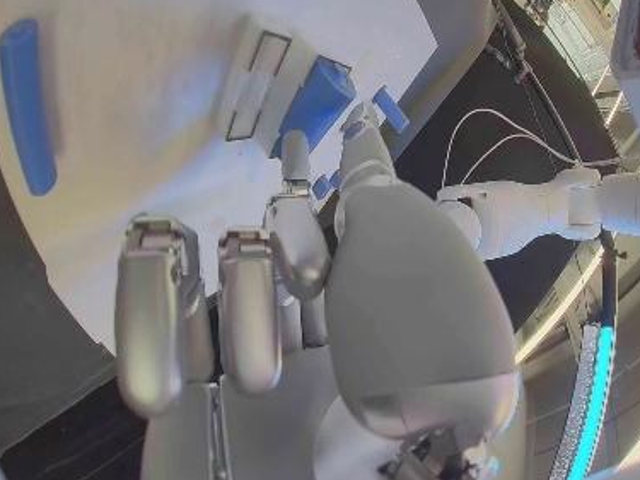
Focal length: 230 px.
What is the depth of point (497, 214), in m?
0.324
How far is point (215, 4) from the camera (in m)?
0.070
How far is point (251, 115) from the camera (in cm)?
11.7
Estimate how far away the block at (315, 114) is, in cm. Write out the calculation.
Physical span: about 2.5 cm
Edge pixels: (293, 102), (332, 124)
Span in pixels = sqrt((332 - 293)^2 + (124 - 102)^2) = 45 px
Depth = focal length * physical span / span in pixels = 230 * 2.5 / 45 = 12.8 cm
